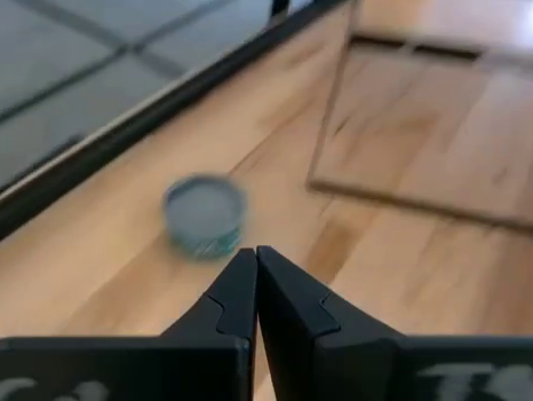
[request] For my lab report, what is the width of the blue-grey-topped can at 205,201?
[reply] 5.9 cm.
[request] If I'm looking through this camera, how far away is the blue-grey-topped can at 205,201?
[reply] 29.7 cm.
